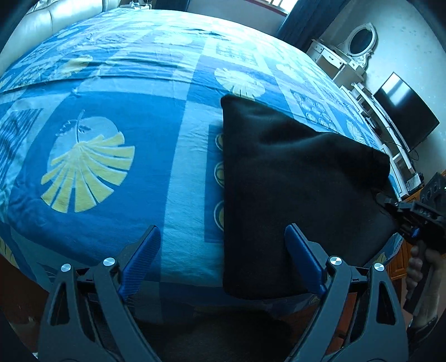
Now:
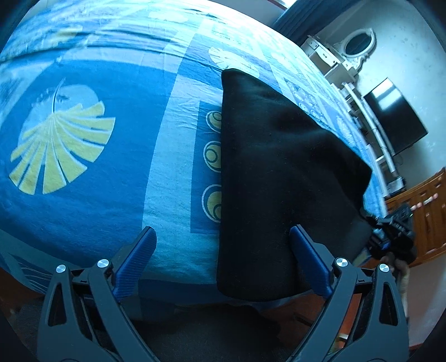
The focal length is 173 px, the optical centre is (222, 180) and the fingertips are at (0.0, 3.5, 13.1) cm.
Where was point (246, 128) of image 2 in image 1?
[241, 146]
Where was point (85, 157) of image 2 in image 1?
[111, 181]
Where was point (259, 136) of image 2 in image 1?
[253, 151]
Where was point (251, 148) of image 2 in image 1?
[245, 163]
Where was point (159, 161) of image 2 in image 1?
[175, 183]
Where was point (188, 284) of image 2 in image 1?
[202, 286]
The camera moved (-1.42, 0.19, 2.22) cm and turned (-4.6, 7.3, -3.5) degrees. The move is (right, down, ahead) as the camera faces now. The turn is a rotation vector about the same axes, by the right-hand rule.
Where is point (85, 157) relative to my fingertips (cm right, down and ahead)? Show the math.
Match in image 1: (111, 181)
Lens distortion: too large to triangulate
Depth ≈ 11.2 cm
Right of the camera ≈ -11.7 cm
Down from the camera ≈ -2.0 cm
Offset = (right, down, depth) - fingertips = (-11.7, -2.0, 11.2) - (0.0, 3.5, 13.1) = (-11.7, -5.5, -1.9) cm
Between the fingers? no
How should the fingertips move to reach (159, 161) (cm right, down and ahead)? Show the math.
Match in image 1: (175, 183)
Lens distortion: small
With the camera's turn undone = (175, 183) rotated by (4.6, -7.3, 3.5) degrees = (151, 165)
Disparity in x = 151 - 159 = -8 px, too small to triangulate
Depth ≈ 14.5 cm
Right of the camera ≈ -5.6 cm
Down from the camera ≈ -1.7 cm
Offset = (right, down, depth) - fingertips = (-5.6, -1.7, 14.5) - (0.0, 3.5, 13.1) = (-5.6, -5.2, 1.4) cm
Between the fingers? no
